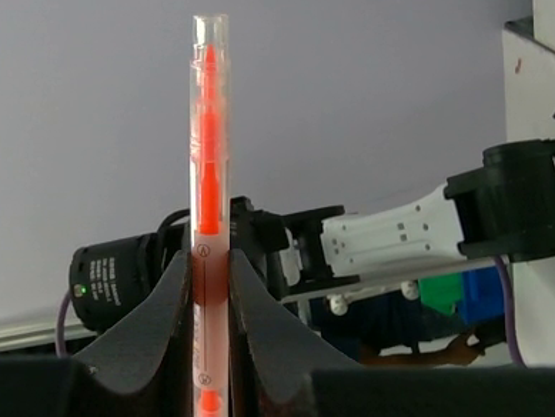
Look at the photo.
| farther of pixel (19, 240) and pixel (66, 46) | pixel (19, 240) |
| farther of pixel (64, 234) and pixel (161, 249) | pixel (64, 234) |
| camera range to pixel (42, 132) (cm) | 72.9 |
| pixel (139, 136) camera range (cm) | 73.6 |
